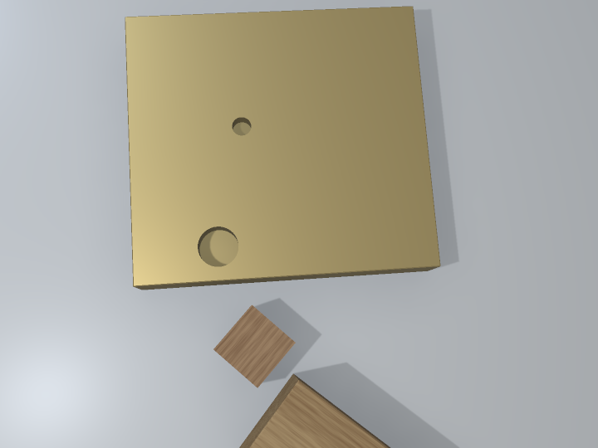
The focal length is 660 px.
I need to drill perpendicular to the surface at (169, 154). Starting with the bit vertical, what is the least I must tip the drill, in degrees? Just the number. 0
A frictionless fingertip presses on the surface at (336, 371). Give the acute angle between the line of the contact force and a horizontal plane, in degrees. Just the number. 90
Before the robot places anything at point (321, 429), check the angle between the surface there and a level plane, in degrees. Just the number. 0
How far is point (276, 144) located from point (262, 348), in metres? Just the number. 0.12
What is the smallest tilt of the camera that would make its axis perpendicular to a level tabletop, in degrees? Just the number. 10
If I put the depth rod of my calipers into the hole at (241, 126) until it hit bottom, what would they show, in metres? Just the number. 0.01
